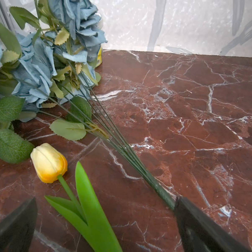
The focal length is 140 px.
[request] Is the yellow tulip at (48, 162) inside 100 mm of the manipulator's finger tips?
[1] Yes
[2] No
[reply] [1]
